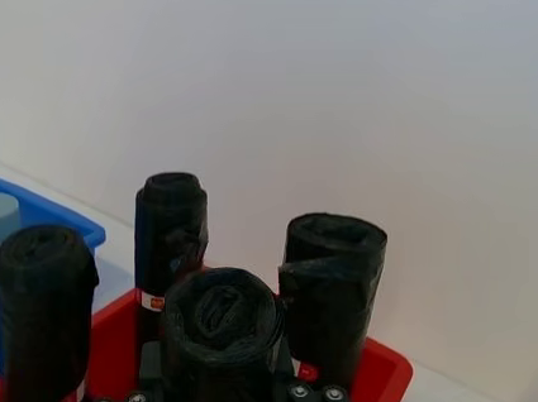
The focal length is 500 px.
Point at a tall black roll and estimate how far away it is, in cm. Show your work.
Pixel: (43, 268)
Opposite edges: (0, 368), (87, 361)
Size in the image = √((87 - 0)² + (368 - 361)²) = 87 px
Physical size ≈ 3.6 cm
Depth = focal length · physical size / size in the image = 500 · 3.6 / 87 = 20.7 cm
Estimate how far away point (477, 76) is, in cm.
30.8
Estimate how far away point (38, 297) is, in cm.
19.0
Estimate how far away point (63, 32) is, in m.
0.52
